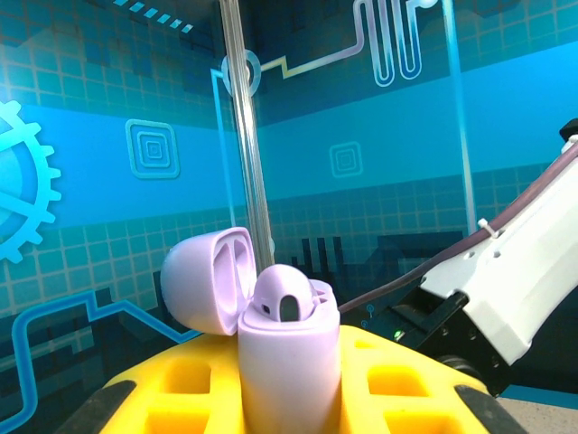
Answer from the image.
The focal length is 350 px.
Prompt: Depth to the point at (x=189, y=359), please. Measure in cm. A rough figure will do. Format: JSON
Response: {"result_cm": 7}

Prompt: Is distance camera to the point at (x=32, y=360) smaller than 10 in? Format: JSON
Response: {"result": false}

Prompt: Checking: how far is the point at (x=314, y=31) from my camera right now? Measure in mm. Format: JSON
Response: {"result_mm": 795}

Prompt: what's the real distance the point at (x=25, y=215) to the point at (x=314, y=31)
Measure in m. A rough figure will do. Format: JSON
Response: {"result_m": 0.67}

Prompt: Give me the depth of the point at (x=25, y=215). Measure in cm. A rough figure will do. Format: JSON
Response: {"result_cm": 51}

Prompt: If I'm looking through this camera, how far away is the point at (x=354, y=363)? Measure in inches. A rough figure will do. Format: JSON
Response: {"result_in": 3}

